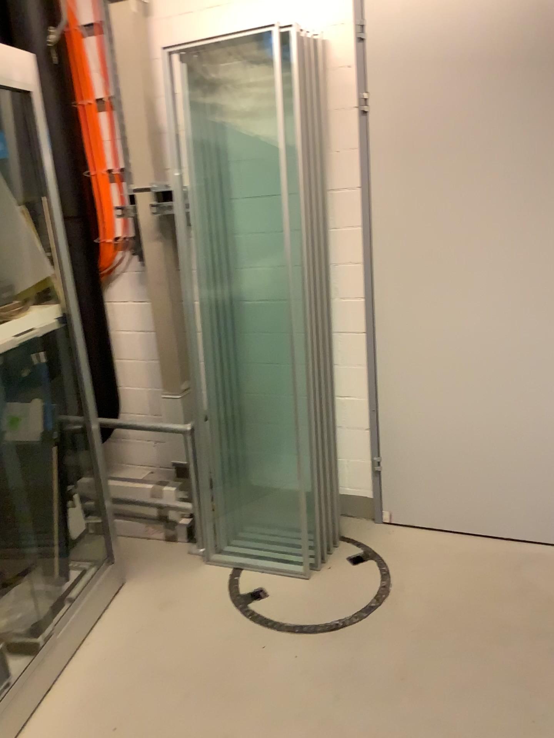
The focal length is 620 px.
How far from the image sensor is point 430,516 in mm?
2715

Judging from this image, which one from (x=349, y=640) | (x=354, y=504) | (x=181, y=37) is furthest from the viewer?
(x=354, y=504)

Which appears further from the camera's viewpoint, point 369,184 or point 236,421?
point 236,421

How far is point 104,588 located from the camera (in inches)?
96.7

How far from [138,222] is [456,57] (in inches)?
55.1

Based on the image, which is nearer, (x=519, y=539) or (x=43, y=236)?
(x=43, y=236)

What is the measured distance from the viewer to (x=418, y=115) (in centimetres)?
226

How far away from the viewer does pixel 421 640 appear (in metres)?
2.06

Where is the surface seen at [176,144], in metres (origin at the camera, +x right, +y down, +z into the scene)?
(-0.39, -0.84, 2.39)

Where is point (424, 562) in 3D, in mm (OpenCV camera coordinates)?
(600, 814, 2484)

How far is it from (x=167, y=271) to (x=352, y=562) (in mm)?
1444

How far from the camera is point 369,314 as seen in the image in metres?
2.57

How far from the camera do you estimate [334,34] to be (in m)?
2.29

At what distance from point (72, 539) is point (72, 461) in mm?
672

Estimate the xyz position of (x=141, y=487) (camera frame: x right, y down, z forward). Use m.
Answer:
(-0.66, 0.62, 3.02)

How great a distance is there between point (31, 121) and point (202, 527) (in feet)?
6.03

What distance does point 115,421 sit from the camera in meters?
3.15

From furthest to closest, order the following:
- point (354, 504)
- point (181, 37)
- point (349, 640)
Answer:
point (354, 504) > point (181, 37) > point (349, 640)

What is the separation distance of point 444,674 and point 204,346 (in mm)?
1463

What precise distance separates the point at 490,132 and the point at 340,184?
0.58 meters

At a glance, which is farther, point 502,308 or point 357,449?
point 357,449

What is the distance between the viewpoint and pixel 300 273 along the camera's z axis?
2.43 meters

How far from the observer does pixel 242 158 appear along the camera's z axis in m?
2.61
